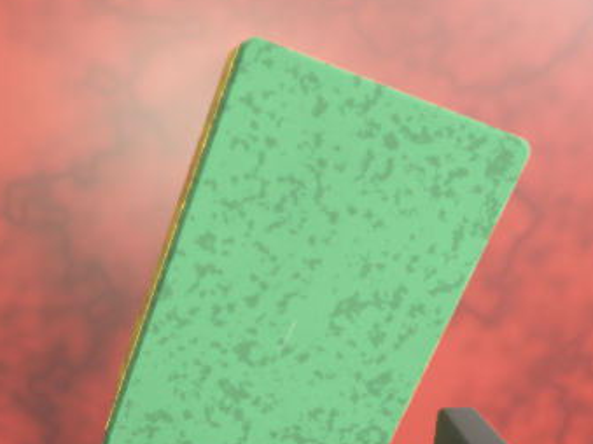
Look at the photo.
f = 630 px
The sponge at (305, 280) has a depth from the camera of 12.3 cm.
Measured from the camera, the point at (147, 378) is 12.2 cm away.
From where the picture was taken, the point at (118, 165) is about 14.8 cm away.
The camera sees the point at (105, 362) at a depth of 15.8 cm.
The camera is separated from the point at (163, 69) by 14.5 cm.
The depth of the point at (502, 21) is 15.7 cm.
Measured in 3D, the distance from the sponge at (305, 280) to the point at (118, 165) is 5.7 cm.
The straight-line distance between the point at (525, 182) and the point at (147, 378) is 10.5 cm.
